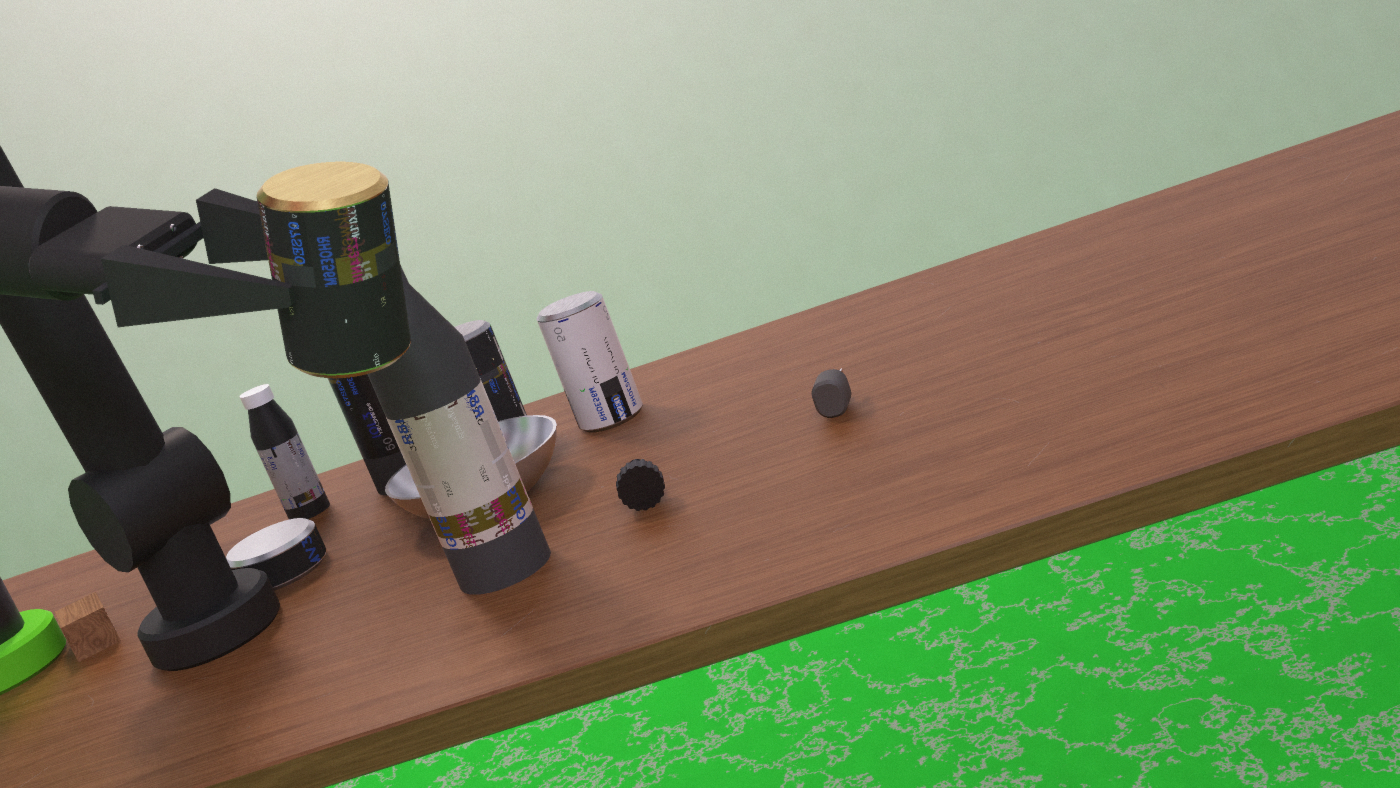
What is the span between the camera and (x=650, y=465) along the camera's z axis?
118.9cm

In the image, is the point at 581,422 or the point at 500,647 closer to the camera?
the point at 500,647

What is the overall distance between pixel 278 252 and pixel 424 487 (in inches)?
12.53

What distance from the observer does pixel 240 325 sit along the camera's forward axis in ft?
12.216

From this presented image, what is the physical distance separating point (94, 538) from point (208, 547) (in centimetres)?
8.9

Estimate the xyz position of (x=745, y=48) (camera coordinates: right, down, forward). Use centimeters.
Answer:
(10.0, -76.0, 330.1)

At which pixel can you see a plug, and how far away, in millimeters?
(831, 393), 1237 millimeters

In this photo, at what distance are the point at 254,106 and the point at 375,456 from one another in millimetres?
2310

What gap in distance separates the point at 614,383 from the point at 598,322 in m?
0.060

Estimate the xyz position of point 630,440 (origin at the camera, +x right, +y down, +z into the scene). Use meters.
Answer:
(-0.064, 0.043, 1.371)

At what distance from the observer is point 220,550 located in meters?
1.237

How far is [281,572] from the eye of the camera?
1309 millimetres

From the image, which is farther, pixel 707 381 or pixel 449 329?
pixel 707 381

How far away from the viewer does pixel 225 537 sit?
1.519 m

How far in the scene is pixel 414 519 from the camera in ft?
4.492

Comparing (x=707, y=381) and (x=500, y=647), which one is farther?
(x=707, y=381)

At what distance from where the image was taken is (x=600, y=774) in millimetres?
2350

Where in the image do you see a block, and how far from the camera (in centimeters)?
(87,626), 131.4 centimeters

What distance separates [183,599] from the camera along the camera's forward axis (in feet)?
3.972
